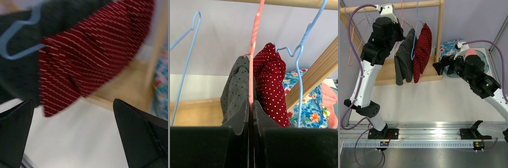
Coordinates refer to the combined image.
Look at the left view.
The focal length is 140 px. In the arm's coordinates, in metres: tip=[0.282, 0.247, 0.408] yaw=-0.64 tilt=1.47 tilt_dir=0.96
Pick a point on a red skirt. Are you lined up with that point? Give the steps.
Red skirt: pixel (95, 50)
Spot straight below the gripper: (108, 153)
Gap right in the image ~ 0.023 m (measured in the arm's xy plane; from this camera angle, the point appears left of the landing spot)
Gap up in the image ~ 0.163 m
Image right, in the arm's axes = (cos(yaw), sin(yaw)) = (cos(-0.64), sin(-0.64)) = (0.802, -0.597)
Image up, in the arm's axes = (-sin(yaw), cos(yaw)) = (0.597, 0.802)
Move = gap right * image right + gap up * image up = 0.023 * (0.802, -0.597) + 0.163 * (0.597, 0.802) = (0.116, 0.117) m
New position = tip + move = (0.282, 0.247) + (0.116, 0.117) = (0.398, 0.364) m
Length of the move = sqrt(0.116**2 + 0.117**2) = 0.165 m
Lined up (within 0.02 m)? 0.165 >= 0.02, so no
